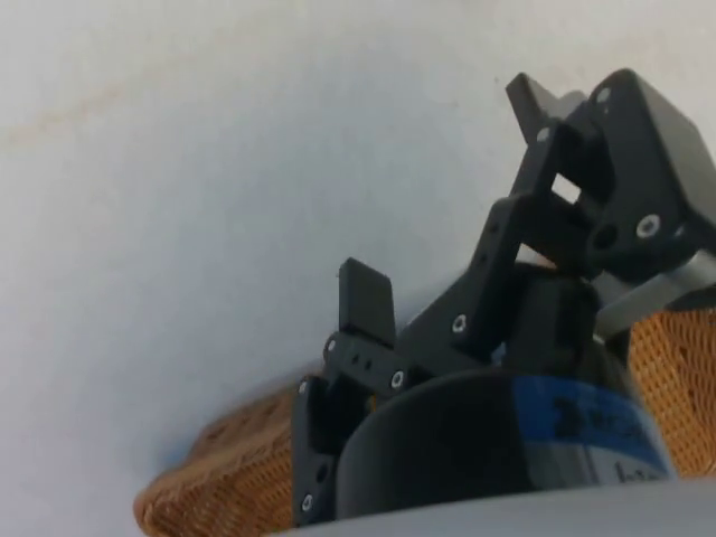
what is distance of the wicker basket seen at (241,459) to the camera
A. 35.3 inches
B. 3.5 inches
C. 7.5 inches
D. 16.3 inches
D.
What's the z-distance of the surface at (492,165) from the camera?
A. 9.4 inches
B. 6.1 inches
C. 3.9 inches
D. 14.4 inches
D.
How far is the surface at (593,62) from where the picture was taken?
A. 6.4 inches
B. 4.5 inches
C. 9.2 inches
D. 13.2 inches
D.
From this vantage point, how far off is the surface at (319,185)?
A. 26.1 inches
B. 14.6 inches
C. 4.6 inches
D. 8.2 inches
B.
So how far away from us is the surface at (582,60) in this picture?
A. 26.3 inches
B. 13.2 inches
B.
Could you estimate how far the surface at (77,328) is from the camera?
A. 32.1 inches
B. 16.9 inches
B.
Compute the depth of the surface at (90,81) in camera coordinates.
A. 23.7 inches
B. 42.9 inches
C. 13.1 inches
D. 77.7 inches
C.
